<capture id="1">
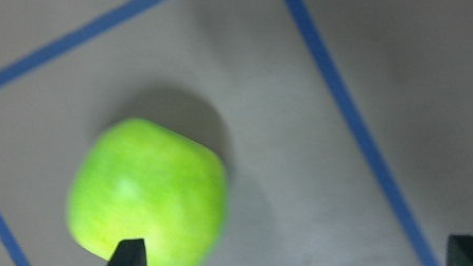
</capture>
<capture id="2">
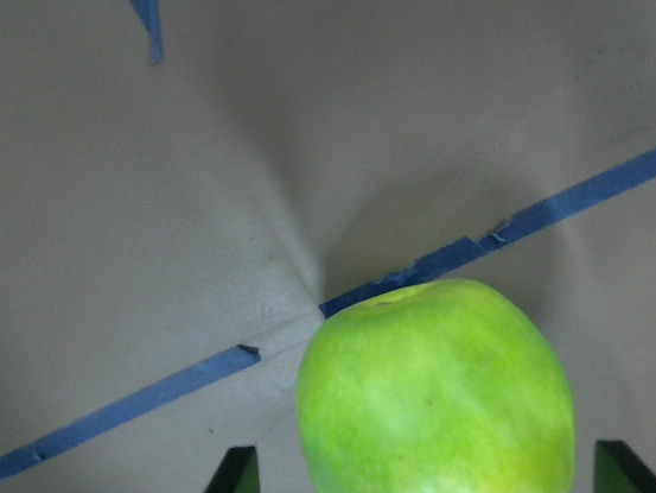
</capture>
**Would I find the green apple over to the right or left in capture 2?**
right

